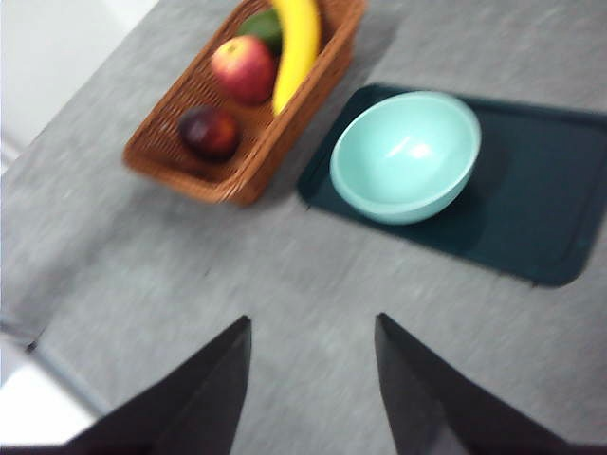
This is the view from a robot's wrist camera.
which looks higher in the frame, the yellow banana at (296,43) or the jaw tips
In the frame, the yellow banana at (296,43) appears higher than the jaw tips.
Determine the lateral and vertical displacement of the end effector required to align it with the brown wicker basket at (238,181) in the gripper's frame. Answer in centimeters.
You'd move 7.0 centimeters left and 3.5 centimeters down.
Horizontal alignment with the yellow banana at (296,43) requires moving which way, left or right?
It's left for the yellow banana at (296,43).
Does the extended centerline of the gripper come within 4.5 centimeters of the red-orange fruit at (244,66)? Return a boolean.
False
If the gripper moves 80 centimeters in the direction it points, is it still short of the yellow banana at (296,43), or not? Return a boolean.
False
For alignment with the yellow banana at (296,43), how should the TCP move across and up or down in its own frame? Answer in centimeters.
Shift 1.6 centimeters left and 9.0 centimeters up.
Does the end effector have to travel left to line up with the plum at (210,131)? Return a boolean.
True
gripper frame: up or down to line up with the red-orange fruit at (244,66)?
It's up in the gripper's frame.
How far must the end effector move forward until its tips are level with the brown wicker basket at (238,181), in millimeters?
Looks like 291 millimeters.
